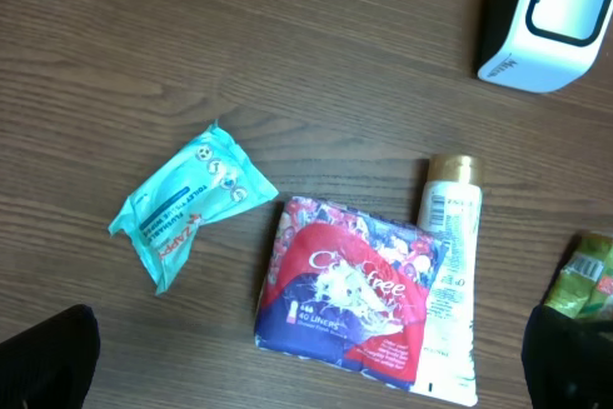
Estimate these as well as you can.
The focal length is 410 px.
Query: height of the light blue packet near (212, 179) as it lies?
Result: ~2.8 cm
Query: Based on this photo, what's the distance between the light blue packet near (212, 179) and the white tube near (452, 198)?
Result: ~20.0 cm
